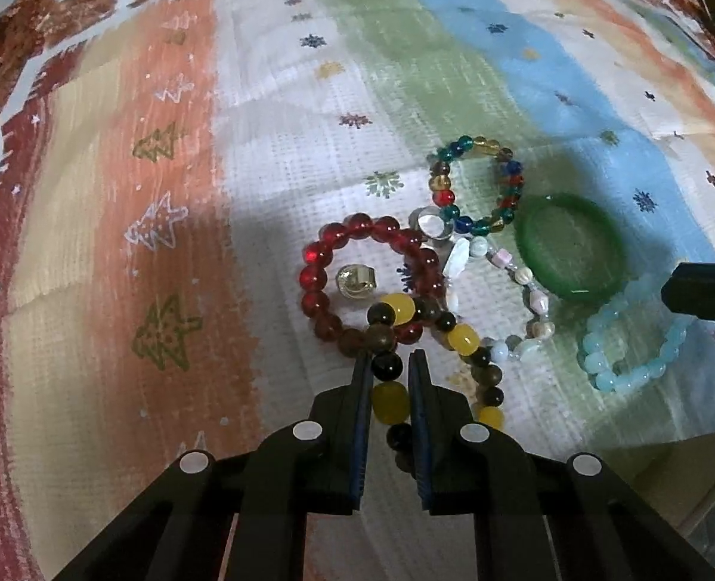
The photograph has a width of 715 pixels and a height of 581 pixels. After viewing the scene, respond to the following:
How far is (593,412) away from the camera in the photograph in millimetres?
152

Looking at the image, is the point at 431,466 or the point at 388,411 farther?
the point at 388,411

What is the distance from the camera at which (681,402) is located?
5.88 inches

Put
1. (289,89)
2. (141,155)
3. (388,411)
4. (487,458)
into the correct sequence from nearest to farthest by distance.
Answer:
(487,458)
(388,411)
(141,155)
(289,89)

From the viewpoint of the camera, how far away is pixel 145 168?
8.00 inches

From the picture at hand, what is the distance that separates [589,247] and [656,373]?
0.293ft

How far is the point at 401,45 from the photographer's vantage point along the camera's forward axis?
0.262 metres

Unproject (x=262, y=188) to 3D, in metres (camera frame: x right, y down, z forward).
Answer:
(-0.055, -0.057, 0.197)

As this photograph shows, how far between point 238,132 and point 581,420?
0.857ft

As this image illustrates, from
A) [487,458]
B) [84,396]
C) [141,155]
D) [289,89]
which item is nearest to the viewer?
[487,458]

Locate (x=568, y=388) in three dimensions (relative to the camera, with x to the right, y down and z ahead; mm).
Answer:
(104, 51, 157)

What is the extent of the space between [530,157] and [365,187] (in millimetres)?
116

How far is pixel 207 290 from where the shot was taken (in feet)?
0.568

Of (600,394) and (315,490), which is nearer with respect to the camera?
(315,490)

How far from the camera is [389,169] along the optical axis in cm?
20.6

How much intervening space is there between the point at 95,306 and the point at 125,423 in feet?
0.224

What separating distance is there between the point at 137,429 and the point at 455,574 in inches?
6.25

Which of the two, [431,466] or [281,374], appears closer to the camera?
[431,466]

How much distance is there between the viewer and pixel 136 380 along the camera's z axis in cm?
15.4

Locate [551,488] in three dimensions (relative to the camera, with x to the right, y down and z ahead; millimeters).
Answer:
(40, 43, 62)

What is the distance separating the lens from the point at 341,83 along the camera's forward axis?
23.7cm

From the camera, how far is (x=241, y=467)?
7.6cm

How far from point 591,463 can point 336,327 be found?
12.4 cm
